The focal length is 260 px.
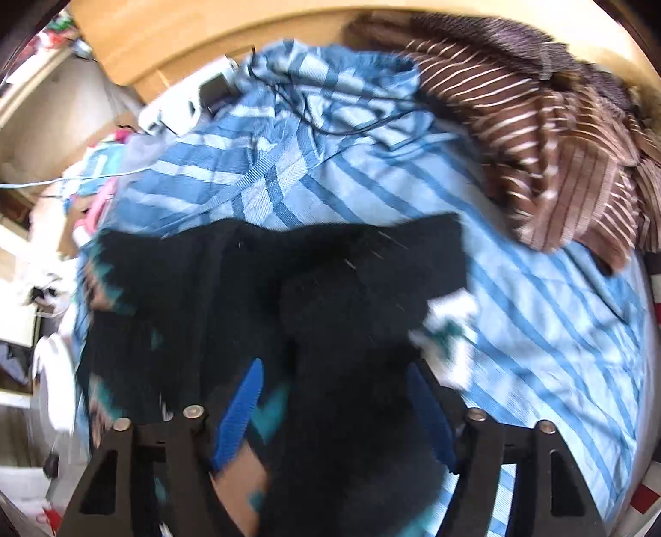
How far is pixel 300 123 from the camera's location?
8.49 inches

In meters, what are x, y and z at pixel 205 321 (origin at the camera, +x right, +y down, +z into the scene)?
(-0.082, 0.034, 0.155)

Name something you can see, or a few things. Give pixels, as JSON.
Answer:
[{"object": "brown striped garment", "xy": [556, 142]}]

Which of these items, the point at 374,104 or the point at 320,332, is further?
the point at 374,104

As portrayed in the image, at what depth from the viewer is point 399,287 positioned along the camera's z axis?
13.8 centimetres

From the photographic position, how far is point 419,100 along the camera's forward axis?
22.2 centimetres

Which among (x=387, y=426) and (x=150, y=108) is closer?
(x=387, y=426)

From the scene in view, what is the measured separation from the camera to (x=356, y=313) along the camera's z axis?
0.447 feet

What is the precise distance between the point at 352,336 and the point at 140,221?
8.61 inches

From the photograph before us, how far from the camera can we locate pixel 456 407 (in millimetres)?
72

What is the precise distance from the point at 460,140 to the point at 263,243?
0.685 feet

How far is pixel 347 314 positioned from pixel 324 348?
0.072 ft

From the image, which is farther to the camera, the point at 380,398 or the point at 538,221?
the point at 538,221

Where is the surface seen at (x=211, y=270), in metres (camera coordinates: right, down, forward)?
(-0.082, 0.001, 0.167)

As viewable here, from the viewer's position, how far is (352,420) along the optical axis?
115 millimetres

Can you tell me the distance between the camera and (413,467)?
0.096 meters

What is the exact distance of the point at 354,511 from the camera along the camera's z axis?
87mm

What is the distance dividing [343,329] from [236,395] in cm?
6.9
